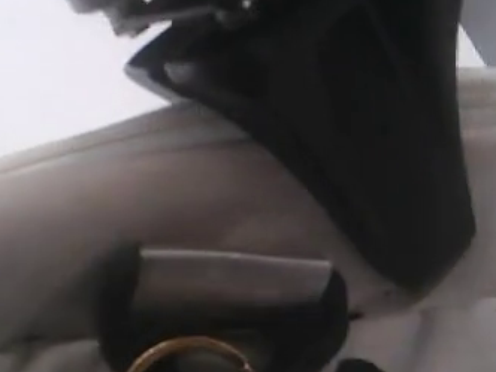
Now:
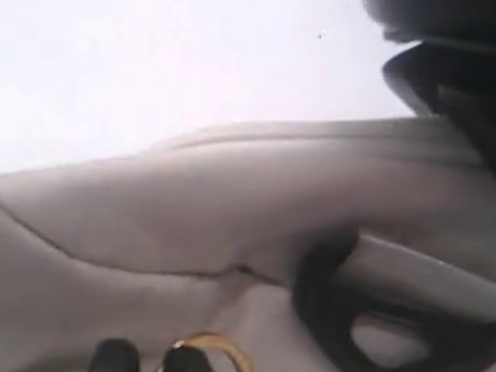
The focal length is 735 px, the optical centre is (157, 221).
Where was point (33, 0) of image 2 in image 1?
out of view
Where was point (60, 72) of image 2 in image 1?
out of view
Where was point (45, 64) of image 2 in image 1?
out of view
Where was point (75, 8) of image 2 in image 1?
out of view
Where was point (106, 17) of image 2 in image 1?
out of view
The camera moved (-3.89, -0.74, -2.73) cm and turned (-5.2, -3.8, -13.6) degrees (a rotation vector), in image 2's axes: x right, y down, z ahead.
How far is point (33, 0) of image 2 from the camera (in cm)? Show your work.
Same point in image 1: out of view, so can't triangulate
Estimated depth ~ 34.2 cm
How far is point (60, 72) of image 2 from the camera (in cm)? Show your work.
Same point in image 1: out of view, so can't triangulate
Estimated depth ~ 33.2 cm
